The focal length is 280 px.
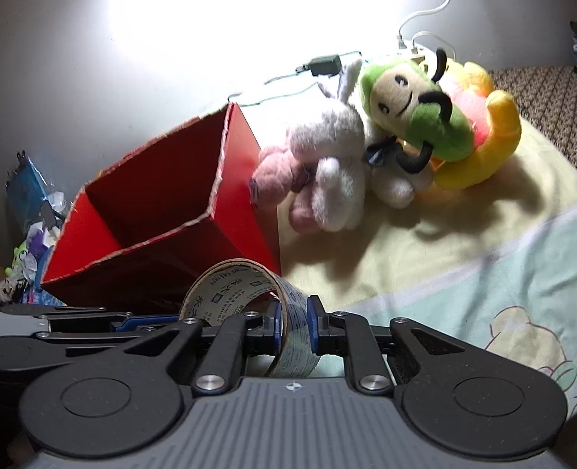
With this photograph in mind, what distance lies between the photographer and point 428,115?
207mm

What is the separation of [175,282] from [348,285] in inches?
6.42

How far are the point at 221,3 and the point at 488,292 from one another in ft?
2.35

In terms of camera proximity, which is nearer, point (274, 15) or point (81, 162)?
point (274, 15)

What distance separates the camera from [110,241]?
1.327 ft

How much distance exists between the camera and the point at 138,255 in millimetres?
211

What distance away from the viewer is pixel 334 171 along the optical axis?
0.722 ft

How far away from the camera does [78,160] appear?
2.293 feet

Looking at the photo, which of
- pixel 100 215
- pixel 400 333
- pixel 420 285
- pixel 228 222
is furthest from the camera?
pixel 100 215

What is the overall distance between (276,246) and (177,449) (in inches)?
10.70

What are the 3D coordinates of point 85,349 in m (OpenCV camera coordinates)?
(-0.085, 0.048, 0.087)

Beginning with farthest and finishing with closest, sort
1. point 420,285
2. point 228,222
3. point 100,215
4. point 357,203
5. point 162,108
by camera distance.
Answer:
1. point 162,108
2. point 100,215
3. point 357,203
4. point 420,285
5. point 228,222

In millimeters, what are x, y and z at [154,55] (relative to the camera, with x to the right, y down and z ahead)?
(-333, -438, 531)

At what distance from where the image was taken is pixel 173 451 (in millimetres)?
34

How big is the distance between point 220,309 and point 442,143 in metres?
0.23

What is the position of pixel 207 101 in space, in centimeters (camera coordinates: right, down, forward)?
(-21.4, -34.8, 65.7)

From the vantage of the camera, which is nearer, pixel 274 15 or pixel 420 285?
pixel 420 285

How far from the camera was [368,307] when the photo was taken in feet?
0.77

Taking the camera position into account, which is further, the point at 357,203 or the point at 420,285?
the point at 357,203

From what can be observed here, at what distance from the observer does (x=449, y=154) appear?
21.7 centimetres

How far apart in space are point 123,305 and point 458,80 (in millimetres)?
468

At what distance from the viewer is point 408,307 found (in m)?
0.22

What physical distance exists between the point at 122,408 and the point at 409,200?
274 millimetres
